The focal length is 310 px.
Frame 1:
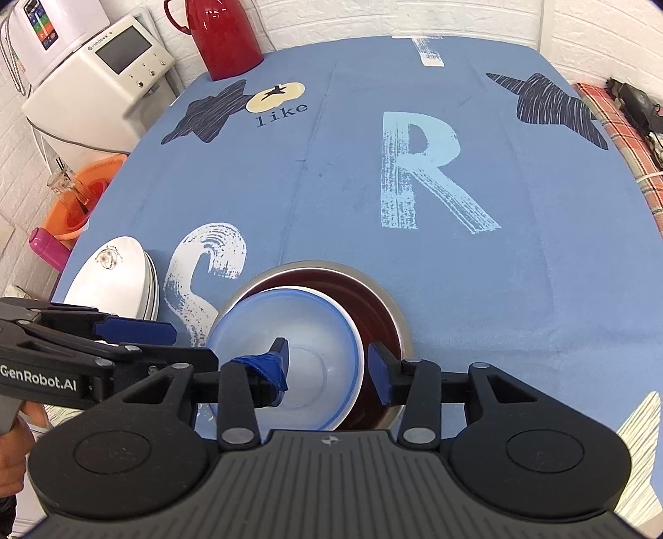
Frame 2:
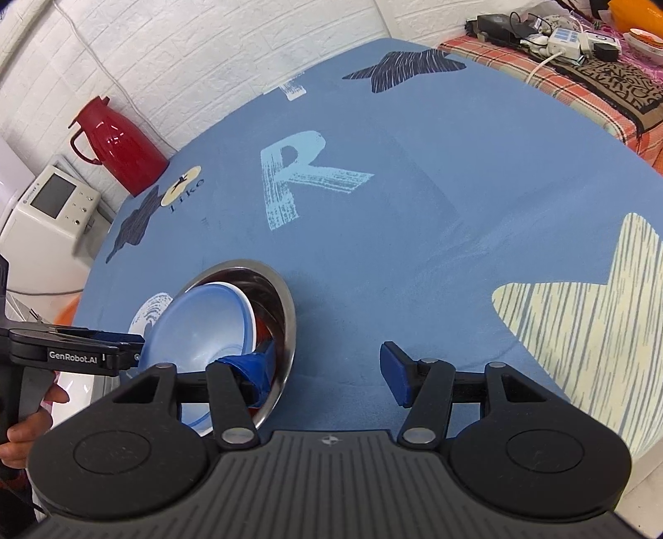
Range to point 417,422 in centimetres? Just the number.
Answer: 6.1
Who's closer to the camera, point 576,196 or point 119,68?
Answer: point 576,196
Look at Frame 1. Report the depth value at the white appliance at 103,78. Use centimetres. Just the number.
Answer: 45.4
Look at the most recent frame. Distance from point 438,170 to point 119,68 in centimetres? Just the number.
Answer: 81.6
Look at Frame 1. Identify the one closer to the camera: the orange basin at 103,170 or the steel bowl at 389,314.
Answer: steel bowl
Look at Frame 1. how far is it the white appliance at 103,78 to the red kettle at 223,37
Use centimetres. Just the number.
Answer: 29.6
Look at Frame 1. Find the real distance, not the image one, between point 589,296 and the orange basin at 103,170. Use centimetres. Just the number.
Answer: 108.7
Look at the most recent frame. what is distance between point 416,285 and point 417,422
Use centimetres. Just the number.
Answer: 14.9
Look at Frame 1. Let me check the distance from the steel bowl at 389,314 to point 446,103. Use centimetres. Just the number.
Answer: 34.3
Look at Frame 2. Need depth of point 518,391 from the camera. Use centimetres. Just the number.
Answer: 7.3
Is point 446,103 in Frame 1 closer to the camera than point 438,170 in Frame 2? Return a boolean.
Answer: False
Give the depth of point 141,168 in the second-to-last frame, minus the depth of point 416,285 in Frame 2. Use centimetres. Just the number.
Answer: 25.7
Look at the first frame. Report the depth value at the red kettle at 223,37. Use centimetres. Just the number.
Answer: 50.9
